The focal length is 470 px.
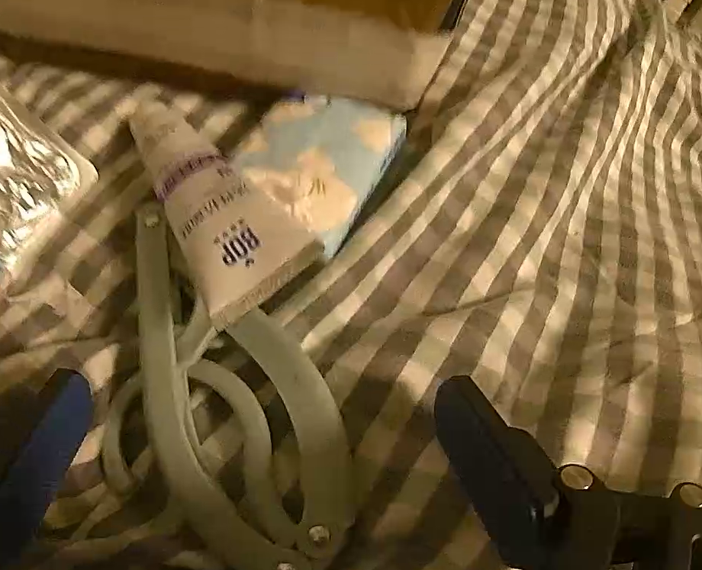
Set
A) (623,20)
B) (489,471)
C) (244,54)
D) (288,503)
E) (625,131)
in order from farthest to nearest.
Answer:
(623,20), (625,131), (244,54), (288,503), (489,471)

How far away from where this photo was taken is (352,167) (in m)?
0.162

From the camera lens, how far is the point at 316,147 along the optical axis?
0.163m

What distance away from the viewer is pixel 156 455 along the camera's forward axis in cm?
11.2

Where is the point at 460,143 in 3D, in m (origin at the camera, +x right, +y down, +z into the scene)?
(0.044, -0.054, 0.176)

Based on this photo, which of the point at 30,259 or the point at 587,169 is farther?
the point at 587,169

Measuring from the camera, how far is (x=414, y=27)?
14.7 cm

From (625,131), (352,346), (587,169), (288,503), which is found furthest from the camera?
(625,131)

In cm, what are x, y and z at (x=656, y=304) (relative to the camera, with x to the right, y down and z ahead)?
(13.3, 1.1, 17.2)

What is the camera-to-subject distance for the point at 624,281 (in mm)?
185

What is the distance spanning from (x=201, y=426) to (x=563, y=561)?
0.318 feet

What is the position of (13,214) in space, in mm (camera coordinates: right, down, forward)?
(-127, -25, 144)

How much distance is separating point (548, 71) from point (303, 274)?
0.584ft

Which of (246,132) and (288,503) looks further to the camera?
(246,132)

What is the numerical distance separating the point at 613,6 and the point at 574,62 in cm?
14.9

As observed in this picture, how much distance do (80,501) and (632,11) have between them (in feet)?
1.655

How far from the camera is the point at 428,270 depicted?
16.7cm

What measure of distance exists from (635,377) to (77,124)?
0.771 ft

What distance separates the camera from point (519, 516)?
0.077 meters

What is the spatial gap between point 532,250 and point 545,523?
131 millimetres

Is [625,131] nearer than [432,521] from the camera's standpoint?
No

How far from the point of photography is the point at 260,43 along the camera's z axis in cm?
16.0

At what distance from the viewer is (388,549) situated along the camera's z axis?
108 millimetres
